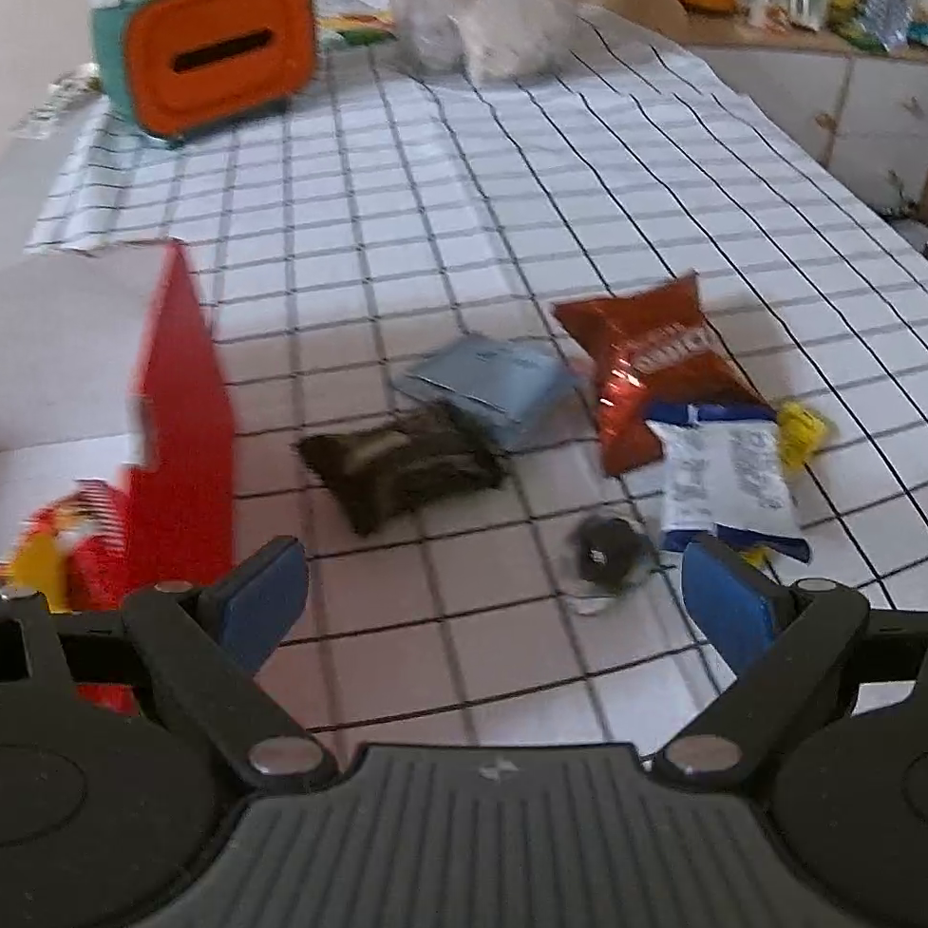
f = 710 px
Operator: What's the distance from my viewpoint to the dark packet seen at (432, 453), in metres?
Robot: around 0.296 metres
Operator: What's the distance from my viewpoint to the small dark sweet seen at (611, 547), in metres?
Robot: around 0.286 metres
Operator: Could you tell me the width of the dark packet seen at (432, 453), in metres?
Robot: around 0.039 metres
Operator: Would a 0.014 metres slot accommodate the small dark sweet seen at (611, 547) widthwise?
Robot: no
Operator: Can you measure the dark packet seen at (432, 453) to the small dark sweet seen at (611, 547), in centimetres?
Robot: around 8.4 centimetres
